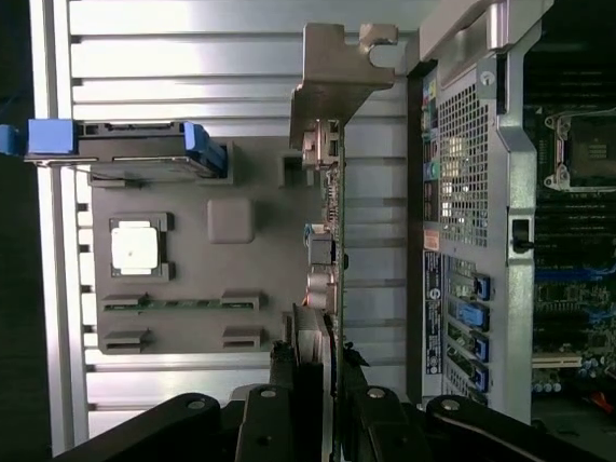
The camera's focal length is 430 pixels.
Between point x=435, y=13 and point x=504, y=65, which is nearer the lens? Answer: Point x=504, y=65.
Estimate the distance from the camera to point x=606, y=19. [cm] Round it. Write numbers in words. Answer: Thirty-three centimetres.
Checking: how far is point x=133, y=53 from my camera right now in cm? Round it. Write numbers in words. Answer: Forty centimetres.
Which is the more distant of point x=161, y=191 and point x=146, y=124? Answer: Point x=161, y=191.
Report the depth value at point x=586, y=131. [cm] Round it. Write numbers in words. Answer: Forty centimetres.
Point x=606, y=19 and point x=161, y=191: distance in cm? Round it. Write numbers in words. Answer: Thirty-nine centimetres.
Point x=146, y=124 and point x=586, y=131: distance in cm? Round it. Write numbers in words. Answer: Thirty-nine centimetres.
